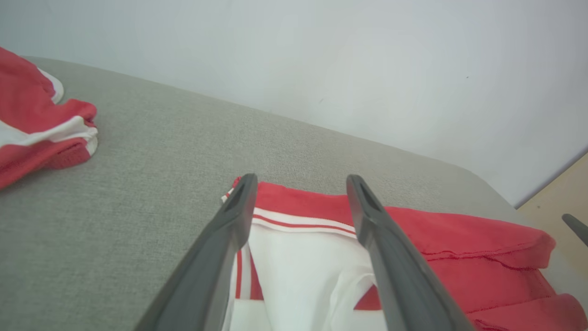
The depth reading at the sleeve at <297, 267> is 168 millimeters.
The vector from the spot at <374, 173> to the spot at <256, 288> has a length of 262 millimeters.
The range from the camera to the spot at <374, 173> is 353 millimeters.
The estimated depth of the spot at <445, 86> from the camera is 642 millimeters.
